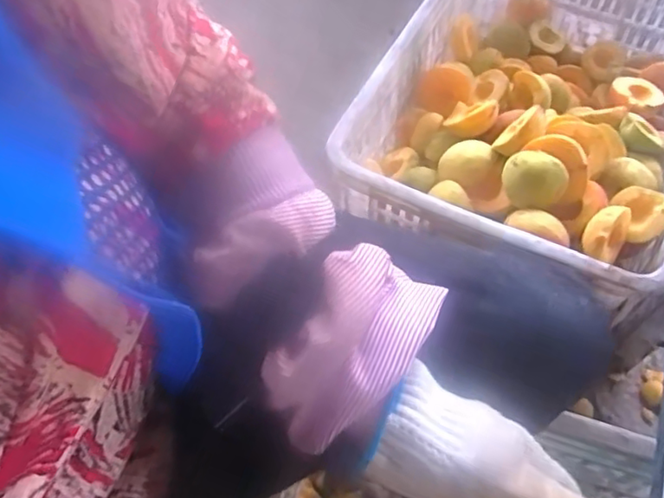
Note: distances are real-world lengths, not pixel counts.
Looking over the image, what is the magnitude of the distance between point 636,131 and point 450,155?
211 mm

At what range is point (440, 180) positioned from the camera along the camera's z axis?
64.2 centimetres

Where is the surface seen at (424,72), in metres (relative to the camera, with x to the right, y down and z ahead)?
(0.127, -0.238, 0.770)

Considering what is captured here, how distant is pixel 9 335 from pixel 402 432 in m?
0.17

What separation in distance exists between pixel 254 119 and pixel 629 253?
17.39 inches

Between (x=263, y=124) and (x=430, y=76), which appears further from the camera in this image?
(x=430, y=76)

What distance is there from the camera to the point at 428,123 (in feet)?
2.37

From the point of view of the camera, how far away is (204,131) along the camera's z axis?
282 millimetres

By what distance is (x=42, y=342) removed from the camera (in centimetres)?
18.9

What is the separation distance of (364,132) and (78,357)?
19.16 inches

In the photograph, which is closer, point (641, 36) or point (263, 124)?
point (263, 124)

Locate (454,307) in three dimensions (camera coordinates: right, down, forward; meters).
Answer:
(0.069, 0.031, 0.331)

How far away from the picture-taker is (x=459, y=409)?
29.6cm

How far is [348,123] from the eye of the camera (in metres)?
0.62

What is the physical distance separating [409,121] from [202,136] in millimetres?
503

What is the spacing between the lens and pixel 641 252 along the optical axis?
58.3 centimetres

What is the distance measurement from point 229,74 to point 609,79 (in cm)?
66.9

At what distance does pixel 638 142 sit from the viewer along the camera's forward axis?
63.6 centimetres

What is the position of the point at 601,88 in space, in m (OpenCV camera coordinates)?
(0.376, -0.223, 0.786)

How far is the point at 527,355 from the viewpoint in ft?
1.11
